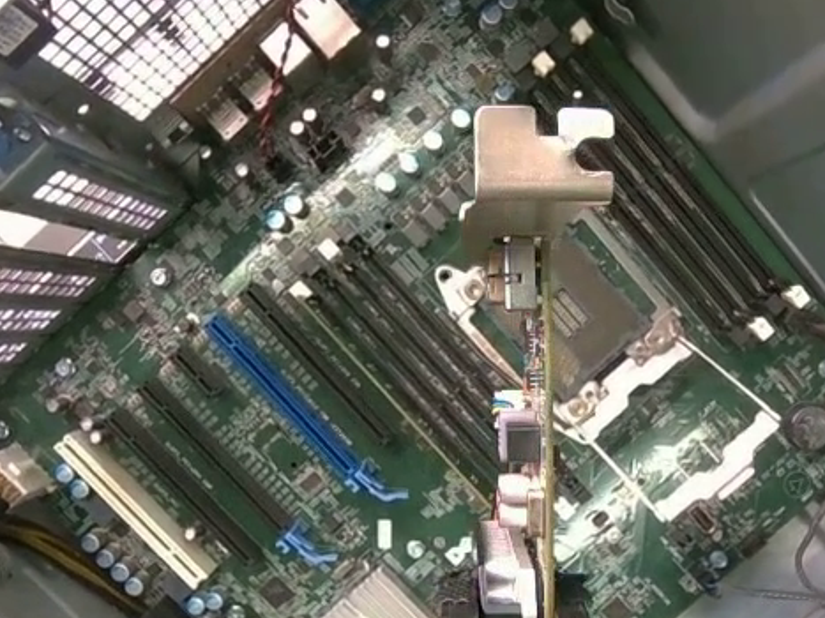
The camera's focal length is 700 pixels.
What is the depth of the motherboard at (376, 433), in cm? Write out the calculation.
True size ≈ 30.4 cm
Endpoints: (189, 613), (686, 139)
Size in the image = √((686 − 189)² + (613 − 139)²) = 687 px
Distance = focal length × true size ÷ size in the image = 700 × 30.4 ÷ 687 = 31.0 cm
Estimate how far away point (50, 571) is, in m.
0.295
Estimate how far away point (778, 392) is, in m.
0.315
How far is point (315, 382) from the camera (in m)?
0.306
